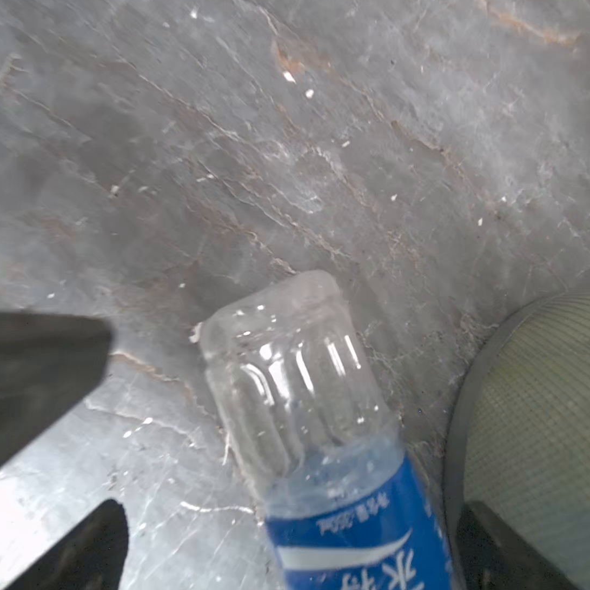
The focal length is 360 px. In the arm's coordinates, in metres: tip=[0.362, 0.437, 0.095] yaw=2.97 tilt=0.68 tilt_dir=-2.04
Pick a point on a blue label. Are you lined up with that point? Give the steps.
Blue label: pixel (363, 557)
Spot straight below the gripper: (266, 479)
Offset right in the picture: about 0.030 m
Offset up in the picture: about -0.021 m
Picture right, in the arm's axes = (cos(yaw), sin(yaw)) = (cos(2.97), sin(2.97)) = (-0.985, 0.171)
Picture up, in the arm's axes = (-sin(yaw), cos(yaw)) = (-0.171, -0.985)
Move = offset right * picture right + offset up * picture up = 0.030 * (-0.985, 0.171) + (-0.021) * (-0.171, -0.985) = (-0.026, 0.026) m
Goal = tip + move = (0.362, 0.437) + (-0.026, 0.026) = (0.336, 0.463) m
Distance to move = sqrt((-0.026)^2 + 0.026^2) = 0.037 m
Lined up (within 0.02 m)? 0.037 >= 0.02, so no
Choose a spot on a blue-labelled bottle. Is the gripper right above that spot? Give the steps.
Blue-labelled bottle: pixel (326, 503)
Spot straight below the gripper: (266, 479)
Offset right in the picture: about 0.019 m
Offset up in the picture: about -0.007 m
Picture right, in the arm's axes = (cos(yaw), sin(yaw)) = (cos(2.97), sin(2.97)) = (-0.985, 0.171)
Picture up, in the arm's axes = (-sin(yaw), cos(yaw)) = (-0.171, -0.985)
Move = offset right * picture right + offset up * picture up = 0.019 * (-0.985, 0.171) + (-0.007) * (-0.171, -0.985) = (-0.018, 0.010) m
Goal = tip + move = (0.362, 0.437) + (-0.018, 0.010) = (0.344, 0.447) m
Distance to move = sqrt((-0.018)^2 + 0.010^2) = 0.021 m
Lined up (within 0.02 m)? 0.021 >= 0.02, so no
